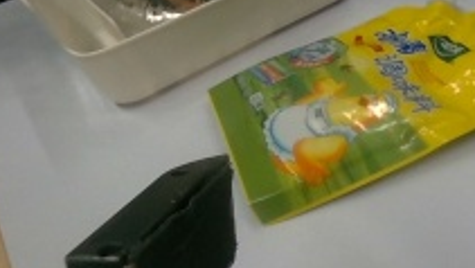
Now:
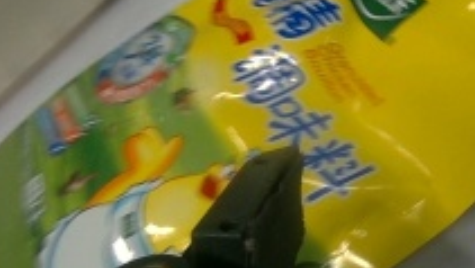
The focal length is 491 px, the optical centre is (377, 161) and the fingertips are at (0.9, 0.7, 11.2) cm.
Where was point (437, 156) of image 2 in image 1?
[471, 103]
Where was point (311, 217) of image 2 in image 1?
[412, 118]
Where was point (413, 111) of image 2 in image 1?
[460, 88]
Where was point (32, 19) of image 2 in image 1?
[241, 29]
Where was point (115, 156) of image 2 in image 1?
[308, 87]
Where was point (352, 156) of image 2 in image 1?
[432, 100]
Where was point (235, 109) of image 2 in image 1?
[375, 75]
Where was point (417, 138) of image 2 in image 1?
[462, 97]
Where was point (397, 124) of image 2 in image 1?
[452, 92]
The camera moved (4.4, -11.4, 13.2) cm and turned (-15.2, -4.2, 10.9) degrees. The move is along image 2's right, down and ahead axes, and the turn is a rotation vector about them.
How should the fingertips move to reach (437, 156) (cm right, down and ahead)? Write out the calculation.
Same point in image 1: (471, 103)
Lens distortion: small
With the camera's turn undone = (471, 103) rotated by (15.2, 4.2, -10.9) degrees = (490, -61)
Parallax in y = -61 - 156 = -217 px
Pixels from centre = -61 - 161 = -222 px
Depth = (focal length * move down - pixels from centre * move ahead) / parallax = (491 * (-11.4) - (-222) * 13.2) / (-217) = (-5597.4 - (-2930.4)) / (-217) = -2667 / (-217) = 12.3 cm
Right of the camera = (x - centre x) * depth / focal length = (437 - 377) * 12.3 / 491 = 1.5 cm
Down from the camera = (y - centre y) * depth / focal length = (156 - 161) * 12.3 / 491 = -0.1 cm
From the fingertips = (right, down, depth) - fingertips = (1.5, -0.1, 12.3) - (0.9, 0.7, 11.2) = (0.6, -0.8, 1.1) cm
Between the fingers? maybe
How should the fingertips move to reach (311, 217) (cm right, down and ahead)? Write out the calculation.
Same point in image 1: (412, 118)
Lens distortion: small
With the camera's turn undone = (412, 118) rotated by (15.2, 4.2, -10.9) degrees = (429, -30)
Parallax in y = -30 - 217 = -247 px
Pixels from centre = -30 - 161 = -191 px
Depth = (focal length * move down - pixels from centre * move ahead) / parallax = (491 * (-11.4) - (-191) * 13.2) / (-247) = (-5597.4 - (-2521.2)) / (-247) = -3076.2 / (-247) = 12.5 cm
Right of the camera = (x - centre x) * depth / focal length = (311 - 377) * 12.5 / 491 = -1.7 cm
Down from the camera = (y - centre y) * depth / focal length = (217 - 161) * 12.5 / 491 = 1.4 cm
From the fingertips = (right, down, depth) - fingertips = (-1.7, 1.4, 12.5) - (0.9, 0.7, 11.2) = (-2.6, 0.7, 1.3) cm
Between the fingers? maybe
